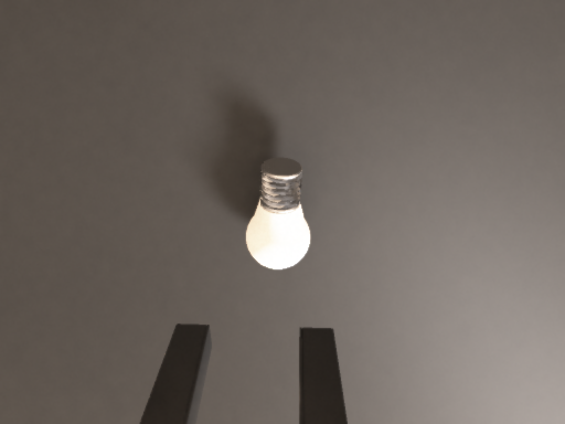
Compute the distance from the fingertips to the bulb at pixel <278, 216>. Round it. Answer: Roughly 2 in.
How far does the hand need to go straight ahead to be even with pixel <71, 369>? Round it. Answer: Roughly 3 in.
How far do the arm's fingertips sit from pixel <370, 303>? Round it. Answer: Roughly 5 in.
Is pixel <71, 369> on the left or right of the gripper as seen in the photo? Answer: Left.
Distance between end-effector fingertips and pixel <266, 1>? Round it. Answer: Roughly 4 in.
